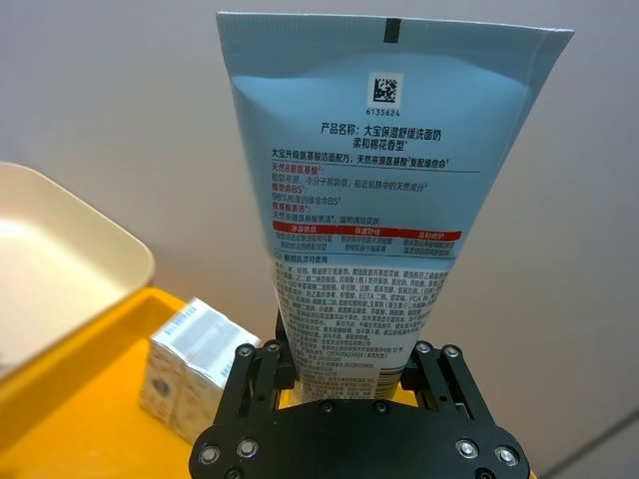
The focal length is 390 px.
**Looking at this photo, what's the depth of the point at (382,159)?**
Maybe 9 centimeters.

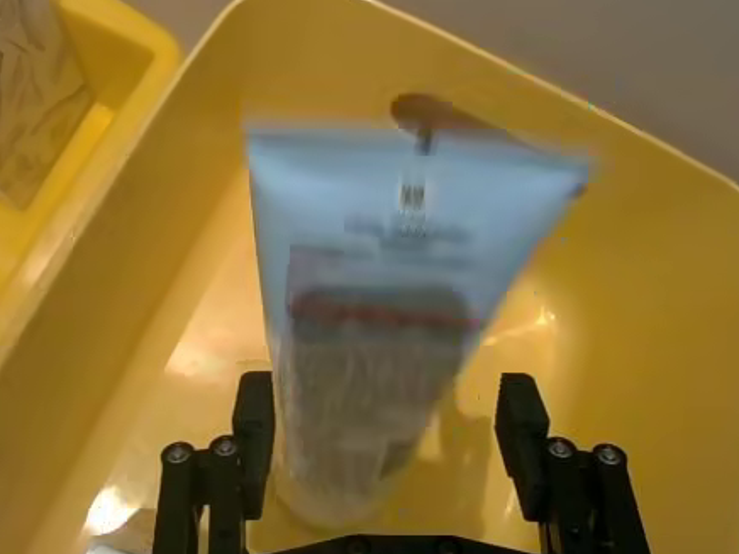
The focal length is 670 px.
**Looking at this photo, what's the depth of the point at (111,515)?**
Maybe 27 centimeters.

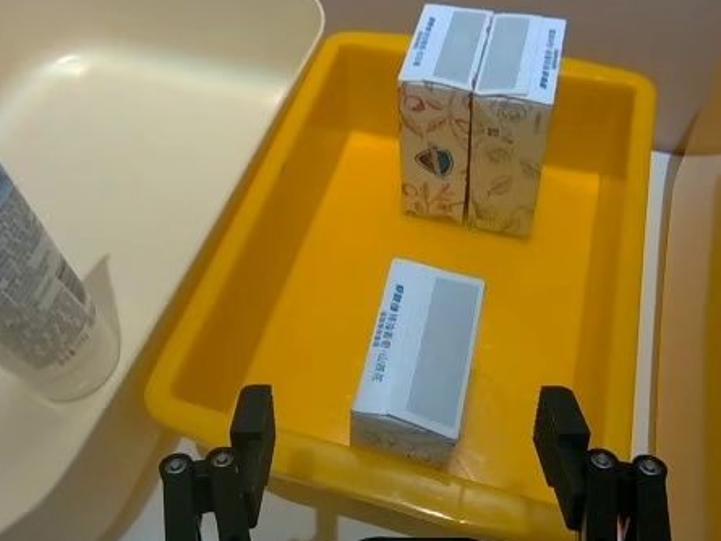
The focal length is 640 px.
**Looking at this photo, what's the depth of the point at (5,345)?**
Maybe 26 centimeters.

